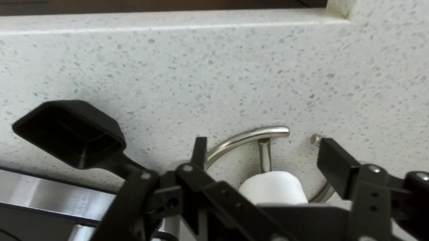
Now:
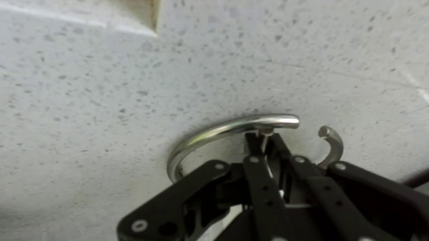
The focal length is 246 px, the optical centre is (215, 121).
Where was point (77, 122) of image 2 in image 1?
[277, 112]
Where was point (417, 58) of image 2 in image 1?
out of view
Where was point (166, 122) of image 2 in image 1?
[343, 103]
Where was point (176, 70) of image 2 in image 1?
[359, 49]
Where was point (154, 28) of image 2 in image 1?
[346, 18]
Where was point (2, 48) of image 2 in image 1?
[253, 55]
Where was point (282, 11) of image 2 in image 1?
out of view
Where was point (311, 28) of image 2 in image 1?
out of view
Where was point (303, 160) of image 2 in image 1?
on the gripper
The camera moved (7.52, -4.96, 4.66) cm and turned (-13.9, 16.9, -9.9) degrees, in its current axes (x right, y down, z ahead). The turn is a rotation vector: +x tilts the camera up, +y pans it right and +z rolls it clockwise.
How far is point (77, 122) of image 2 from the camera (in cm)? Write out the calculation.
In image 1: (277, 112)
Lens distortion: small
With the camera's turn undone = (277, 112) rotated by (13.9, -16.9, 9.9) degrees = (210, 56)
Parallax in x = 210 - 77 = 133 px
Pixels from centre = 210 - 215 = -5 px
Depth = (focal length * move right - pixels from centre * move ahead) / parallax = (246 * 7.52 - (-5) * 4.66) / 133 = (1849.92 - (-23.3)) / 133 = 1873.22 / 133 = 14.1 cm
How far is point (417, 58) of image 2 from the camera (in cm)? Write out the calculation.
In image 1: out of view, so can't triangulate
Depth ≈ 14.1 cm
